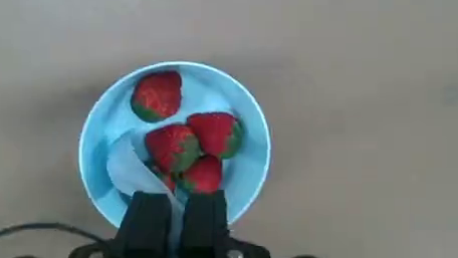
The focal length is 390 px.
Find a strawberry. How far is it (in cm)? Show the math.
Position in the image: (217, 130)
Edges: (197, 135), (242, 135)
Size in pixels = 242 - 197 = 45 px
Physical size ~ 3.0 cm
Distance = focal length * physical size / size in pixels = 390 * 3.0 / 45 = 26.0 cm
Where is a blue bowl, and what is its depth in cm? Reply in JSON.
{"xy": [211, 90], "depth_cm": 27.3}
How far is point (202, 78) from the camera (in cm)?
26.6
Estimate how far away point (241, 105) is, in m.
0.261
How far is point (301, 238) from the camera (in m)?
0.325
